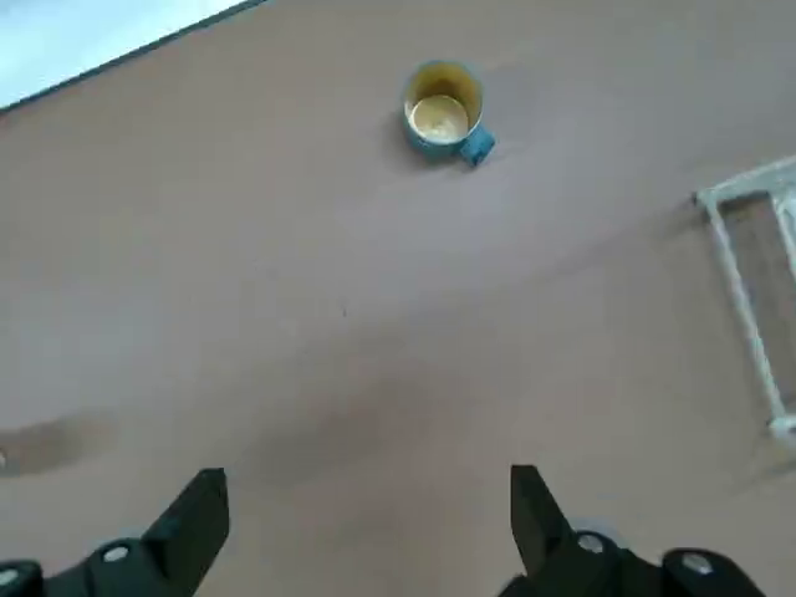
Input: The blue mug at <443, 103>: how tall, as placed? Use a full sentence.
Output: The blue mug at <443, 103> rises 9.2 cm from the tabletop.
